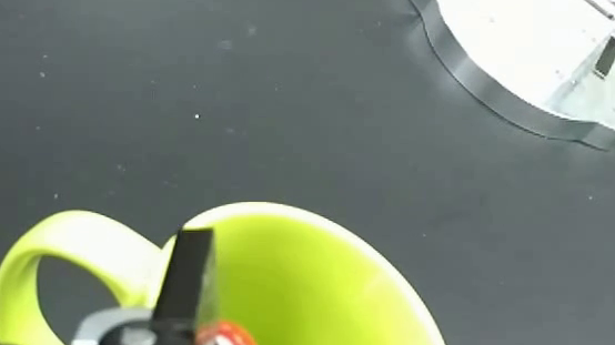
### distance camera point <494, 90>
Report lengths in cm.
I'd estimate 53.1 centimeters.

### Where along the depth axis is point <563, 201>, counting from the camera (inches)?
The camera is 19.9 inches from point <563, 201>.

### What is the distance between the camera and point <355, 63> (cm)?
Roughly 49.4 centimeters from the viewpoint.

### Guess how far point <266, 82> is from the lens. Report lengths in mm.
I'd say 436 millimeters.

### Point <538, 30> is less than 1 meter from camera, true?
Yep

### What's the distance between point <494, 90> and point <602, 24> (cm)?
approx 21.7 centimeters

